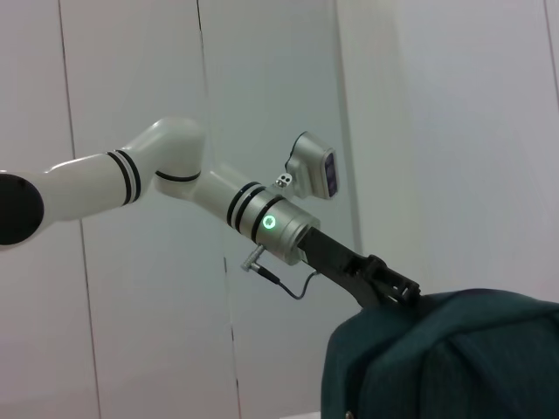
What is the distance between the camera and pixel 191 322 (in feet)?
4.93

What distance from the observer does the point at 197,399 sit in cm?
150.1

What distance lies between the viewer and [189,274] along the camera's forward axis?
1.51 m

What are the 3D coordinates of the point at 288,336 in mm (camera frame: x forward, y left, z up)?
(1512, -9, -358)

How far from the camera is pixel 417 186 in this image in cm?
103.1

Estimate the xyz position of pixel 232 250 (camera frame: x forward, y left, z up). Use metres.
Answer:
(1.514, 0.151, -0.113)

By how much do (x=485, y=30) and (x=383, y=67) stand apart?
36.9 cm

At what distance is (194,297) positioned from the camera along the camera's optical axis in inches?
59.28

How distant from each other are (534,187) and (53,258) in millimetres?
1255

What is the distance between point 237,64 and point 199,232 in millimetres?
497

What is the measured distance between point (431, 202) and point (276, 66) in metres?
0.74

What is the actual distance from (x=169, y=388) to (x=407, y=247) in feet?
2.66

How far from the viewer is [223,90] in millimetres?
1523

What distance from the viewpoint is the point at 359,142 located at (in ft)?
4.61

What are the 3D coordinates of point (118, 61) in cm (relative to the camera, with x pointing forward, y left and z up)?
(150.7, 47.3, 42.5)

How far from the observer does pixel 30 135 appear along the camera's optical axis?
148.5 cm

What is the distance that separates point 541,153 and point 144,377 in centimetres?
121.3

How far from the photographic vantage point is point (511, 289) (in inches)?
30.89
